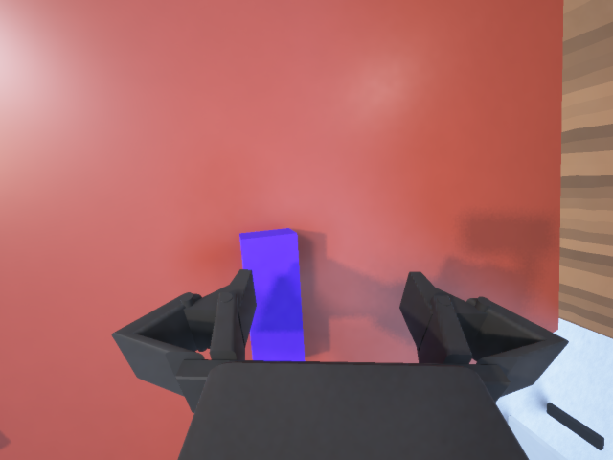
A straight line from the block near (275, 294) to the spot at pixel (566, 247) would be thirty-five centimetres long.
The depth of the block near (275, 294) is fourteen centimetres.
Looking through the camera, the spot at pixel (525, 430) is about one hundred seventy-nine centimetres away.
